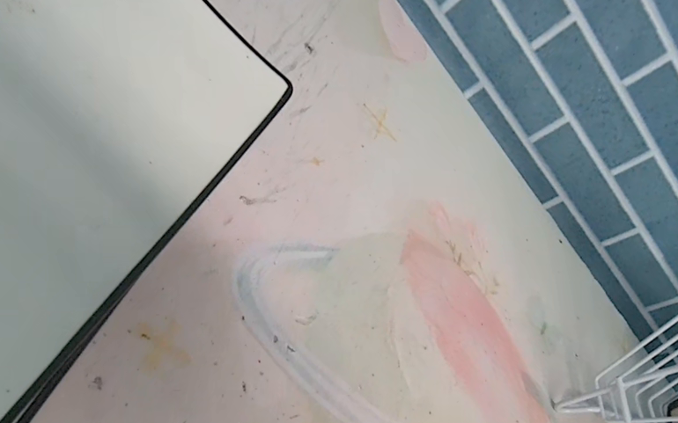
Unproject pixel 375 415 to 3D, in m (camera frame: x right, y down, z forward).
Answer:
(0.019, 0.100, 0.294)

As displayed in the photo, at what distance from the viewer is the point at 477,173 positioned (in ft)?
1.524

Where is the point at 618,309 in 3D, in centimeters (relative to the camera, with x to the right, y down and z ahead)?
(29.0, 9.7, 59.7)

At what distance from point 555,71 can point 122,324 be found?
0.396 metres

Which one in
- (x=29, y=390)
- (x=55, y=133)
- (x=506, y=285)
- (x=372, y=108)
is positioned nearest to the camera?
(x=29, y=390)

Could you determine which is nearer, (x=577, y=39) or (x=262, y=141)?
(x=262, y=141)

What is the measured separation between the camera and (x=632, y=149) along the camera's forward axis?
0.507 meters

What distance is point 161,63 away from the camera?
0.251m

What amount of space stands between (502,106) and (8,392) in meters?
0.452

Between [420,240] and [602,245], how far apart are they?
27.3 cm

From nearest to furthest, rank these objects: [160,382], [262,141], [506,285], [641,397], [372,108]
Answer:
[160,382] → [262,141] → [372,108] → [506,285] → [641,397]

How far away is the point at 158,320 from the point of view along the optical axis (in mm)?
238

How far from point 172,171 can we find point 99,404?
8.4cm

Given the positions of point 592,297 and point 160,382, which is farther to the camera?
point 592,297

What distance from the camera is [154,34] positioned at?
0.255m

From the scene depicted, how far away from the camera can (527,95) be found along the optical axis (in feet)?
1.689

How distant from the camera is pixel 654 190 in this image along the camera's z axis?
0.518m

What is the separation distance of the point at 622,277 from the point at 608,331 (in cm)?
7.0

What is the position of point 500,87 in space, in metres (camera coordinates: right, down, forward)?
(0.135, -0.090, 0.519)

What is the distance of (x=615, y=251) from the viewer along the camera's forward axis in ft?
1.851

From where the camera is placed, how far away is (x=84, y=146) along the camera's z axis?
0.211 m

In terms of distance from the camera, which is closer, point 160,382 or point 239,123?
point 160,382
